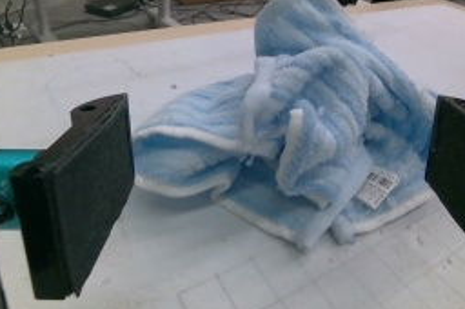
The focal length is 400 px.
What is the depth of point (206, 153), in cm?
20.6
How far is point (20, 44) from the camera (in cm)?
169.3
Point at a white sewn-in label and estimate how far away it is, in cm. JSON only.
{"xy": [382, 182], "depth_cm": 23.3}
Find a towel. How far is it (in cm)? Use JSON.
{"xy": [296, 139], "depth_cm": 18.9}
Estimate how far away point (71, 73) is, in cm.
33.4
